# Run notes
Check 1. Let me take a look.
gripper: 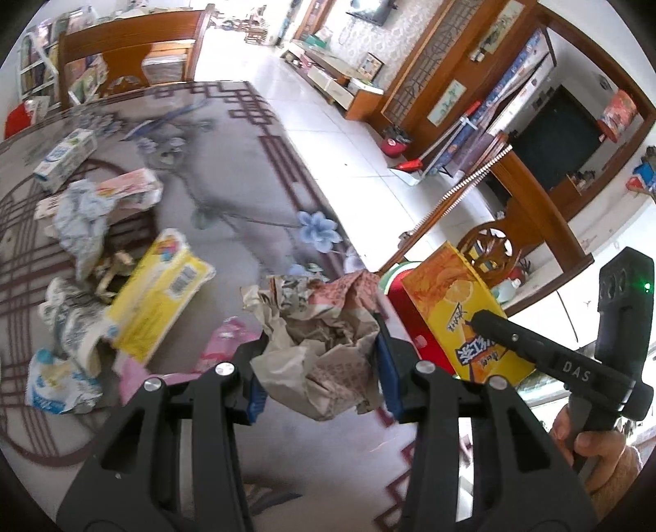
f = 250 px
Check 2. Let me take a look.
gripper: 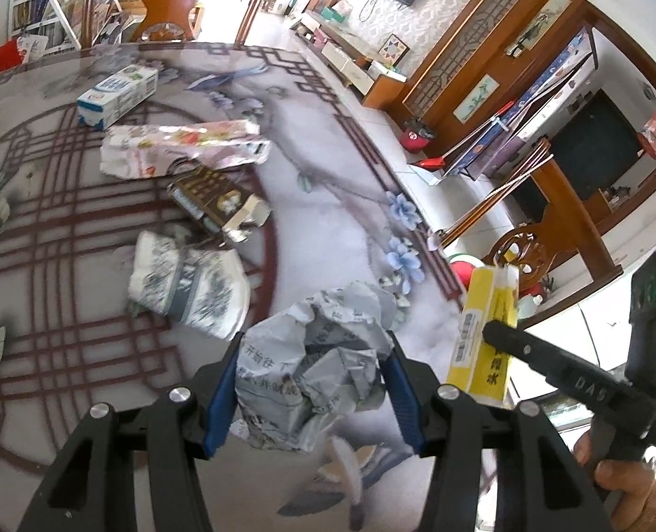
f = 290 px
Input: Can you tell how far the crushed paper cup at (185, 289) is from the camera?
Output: It's roughly 0.6ft from the lens.
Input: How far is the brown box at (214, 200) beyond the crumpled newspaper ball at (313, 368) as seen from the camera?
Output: Roughly 0.4ft farther from the camera.
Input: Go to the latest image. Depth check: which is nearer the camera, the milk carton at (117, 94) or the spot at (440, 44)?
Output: The milk carton at (117, 94) is closer to the camera.
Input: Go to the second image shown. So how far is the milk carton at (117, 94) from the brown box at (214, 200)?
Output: Approximately 0.7ft.
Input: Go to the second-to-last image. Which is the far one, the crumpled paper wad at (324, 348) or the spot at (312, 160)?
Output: The spot at (312, 160), I'd say.
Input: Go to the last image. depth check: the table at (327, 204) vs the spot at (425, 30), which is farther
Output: It's the spot at (425, 30).
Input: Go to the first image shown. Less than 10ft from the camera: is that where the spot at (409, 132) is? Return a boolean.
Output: True
